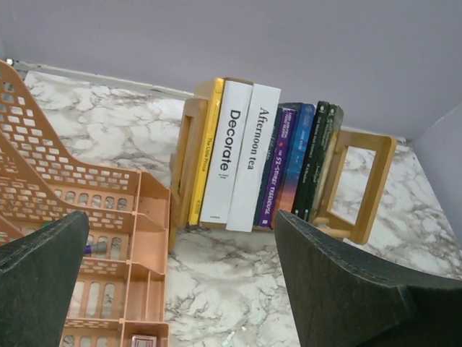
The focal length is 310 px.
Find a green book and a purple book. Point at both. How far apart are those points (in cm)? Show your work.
Green book: at (319, 123), depth ≈ 50.3 cm
Purple book: at (289, 115), depth ≈ 48.4 cm
Difference across the image ≈ 5.6 cm
Depth difference = 50.3 − 48.4 = 1.9 cm
Total distance = √(difference across the image² + depth difference²) = √(5.6² + 1.9²) = 5.9 cm
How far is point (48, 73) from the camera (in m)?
0.73
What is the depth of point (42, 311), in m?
0.10
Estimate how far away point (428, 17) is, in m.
0.66
